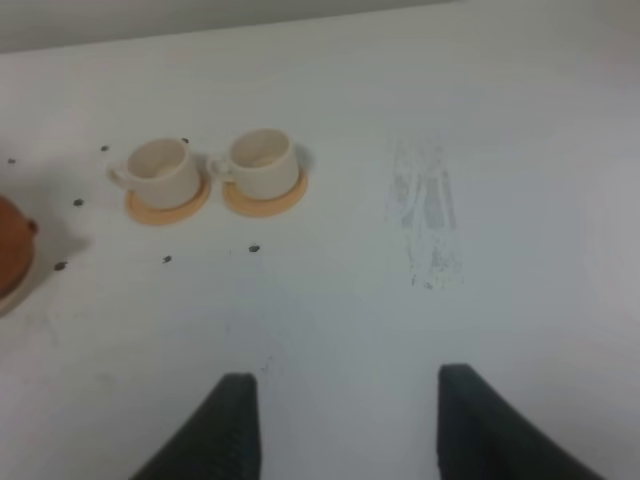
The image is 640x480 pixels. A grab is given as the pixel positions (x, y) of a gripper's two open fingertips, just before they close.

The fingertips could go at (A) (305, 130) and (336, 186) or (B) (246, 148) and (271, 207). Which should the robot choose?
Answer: B

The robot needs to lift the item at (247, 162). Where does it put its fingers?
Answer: [[238, 199], [304, 160]]

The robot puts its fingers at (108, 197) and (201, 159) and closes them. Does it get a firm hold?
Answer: Yes

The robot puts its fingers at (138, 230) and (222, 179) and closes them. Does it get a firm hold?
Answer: No

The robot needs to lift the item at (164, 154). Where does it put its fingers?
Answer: [[121, 207], [206, 161]]

